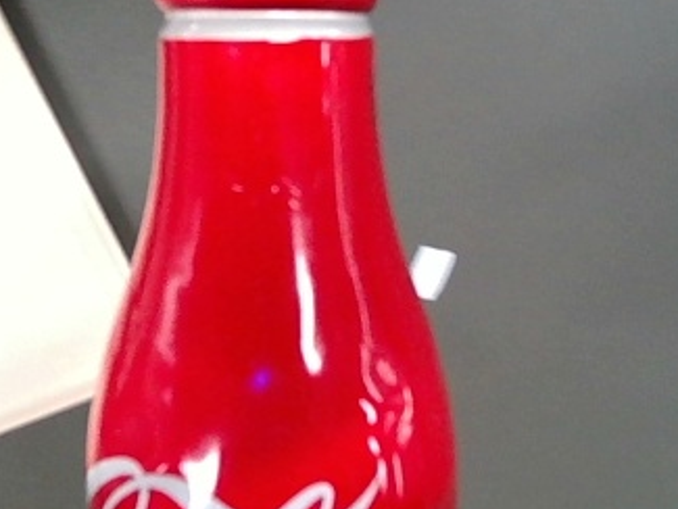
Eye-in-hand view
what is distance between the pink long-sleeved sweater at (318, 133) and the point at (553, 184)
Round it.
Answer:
I'd need a view that shows the pink long-sleeved sweater, and this one doesn't.
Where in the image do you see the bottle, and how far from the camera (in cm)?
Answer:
(276, 418), 9 cm
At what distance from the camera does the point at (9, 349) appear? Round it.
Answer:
Roughly 45 cm from the viewpoint.
